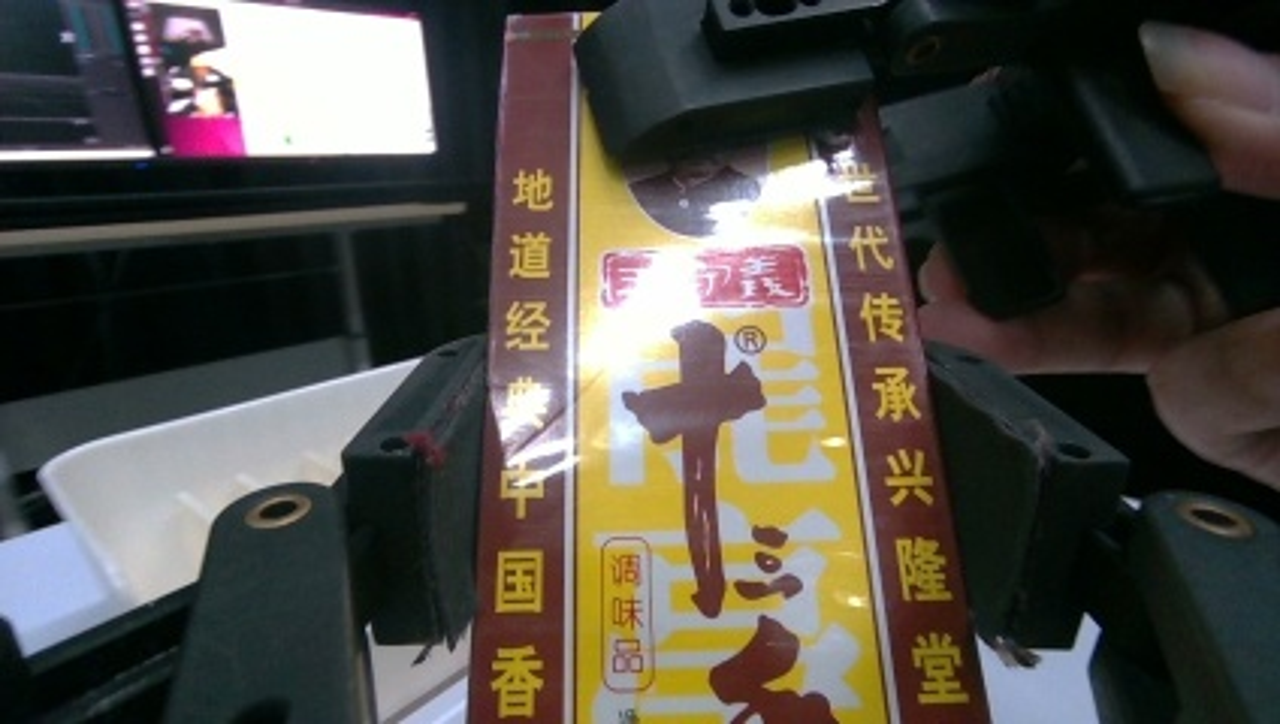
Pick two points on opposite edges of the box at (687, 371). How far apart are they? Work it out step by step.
Actual size ≈ 5.2 cm
Endpoints: (491, 367), (926, 376)
Size in the image = √((926 - 491)² + (376 - 367)²) = 435 px
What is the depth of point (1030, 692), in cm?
25.1
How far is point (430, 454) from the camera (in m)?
0.064
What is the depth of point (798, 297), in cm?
8.2
